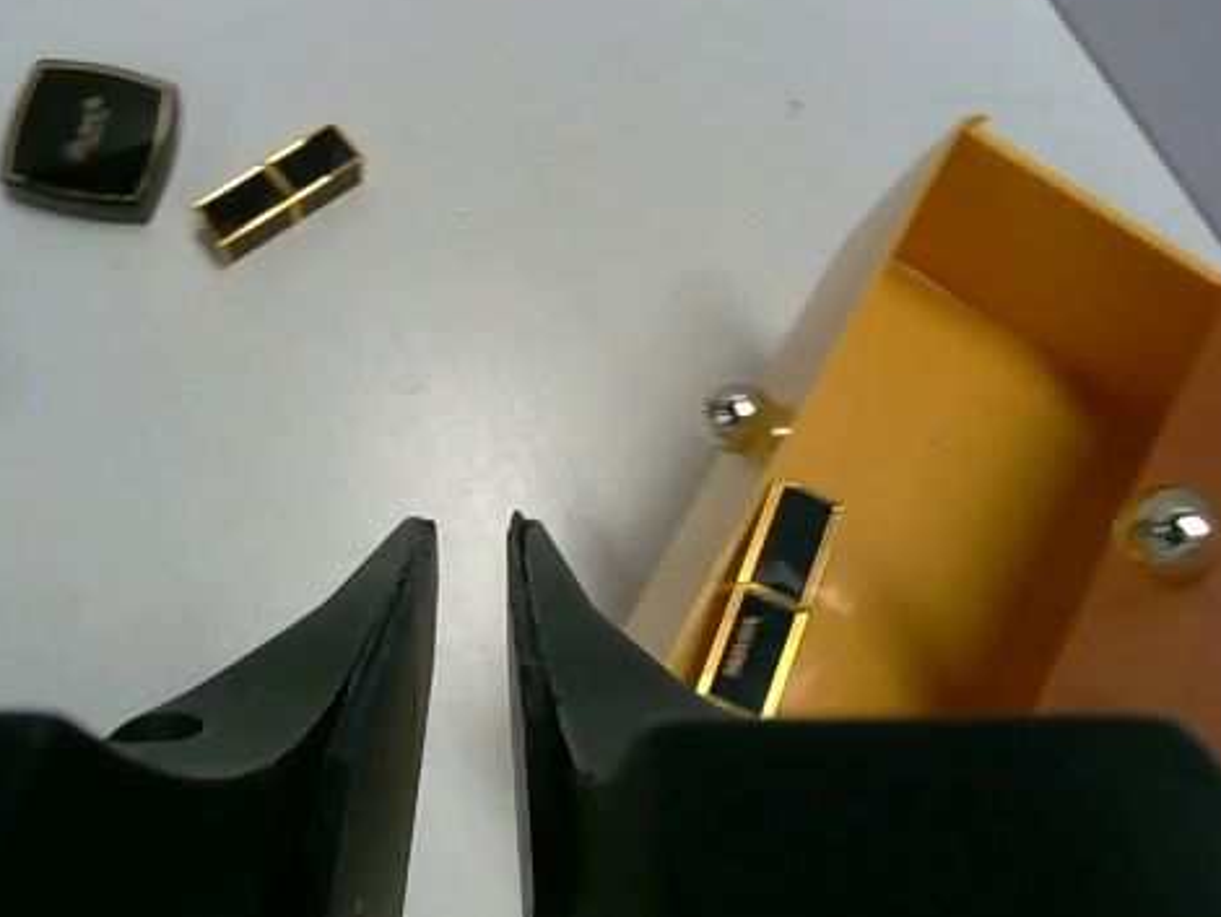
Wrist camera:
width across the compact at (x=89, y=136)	0.070 meters
